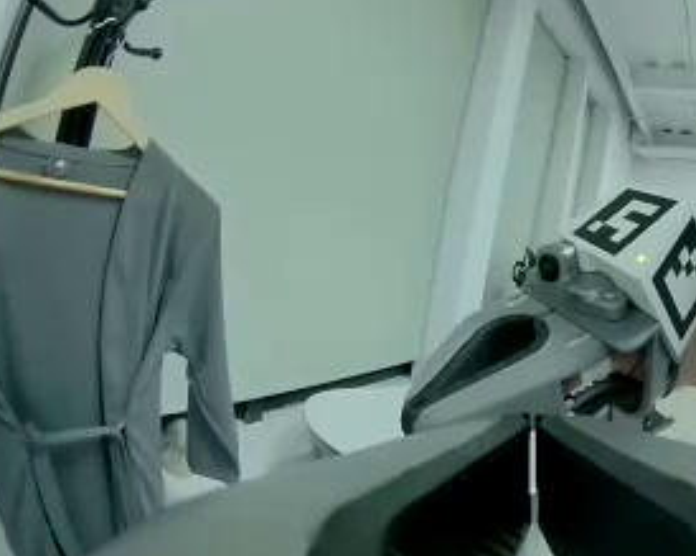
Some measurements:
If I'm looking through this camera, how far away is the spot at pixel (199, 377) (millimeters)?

The camera is 727 mm from the spot at pixel (199, 377).

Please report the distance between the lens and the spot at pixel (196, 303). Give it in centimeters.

The spot at pixel (196, 303) sits about 70.4 cm away.

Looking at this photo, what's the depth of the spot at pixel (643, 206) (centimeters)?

Depth: 16.2 cm.

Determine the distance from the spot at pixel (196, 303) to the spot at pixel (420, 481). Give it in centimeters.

Best guess: 68.0 cm.

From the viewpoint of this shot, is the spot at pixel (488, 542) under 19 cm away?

Yes

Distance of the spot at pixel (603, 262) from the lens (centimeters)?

Its depth is about 16.1 cm.

